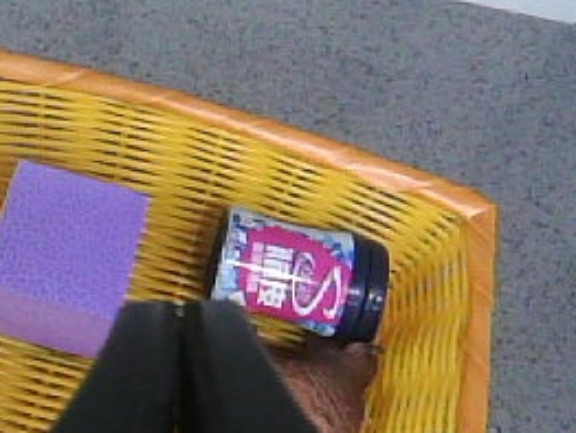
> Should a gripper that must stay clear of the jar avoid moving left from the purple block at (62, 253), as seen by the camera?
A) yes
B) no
B
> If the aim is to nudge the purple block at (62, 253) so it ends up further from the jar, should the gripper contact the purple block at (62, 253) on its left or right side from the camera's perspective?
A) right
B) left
A
